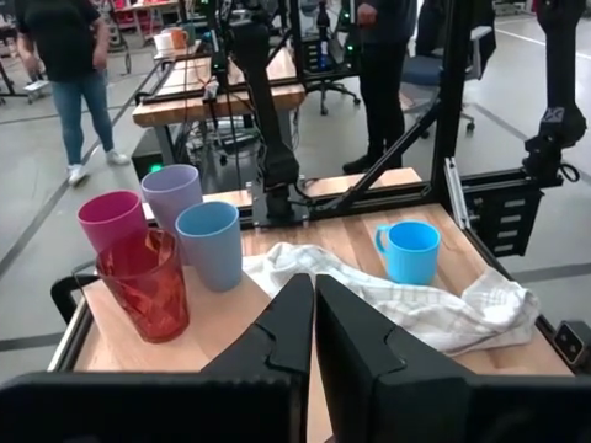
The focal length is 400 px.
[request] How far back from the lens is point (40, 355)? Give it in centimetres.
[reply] ~174.6 centimetres
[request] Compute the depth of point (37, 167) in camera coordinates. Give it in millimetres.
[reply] ~3635 millimetres
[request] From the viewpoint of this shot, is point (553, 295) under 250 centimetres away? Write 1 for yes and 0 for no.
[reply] 1
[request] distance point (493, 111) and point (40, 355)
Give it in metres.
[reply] ~3.687 metres
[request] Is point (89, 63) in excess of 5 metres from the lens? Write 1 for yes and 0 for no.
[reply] 0
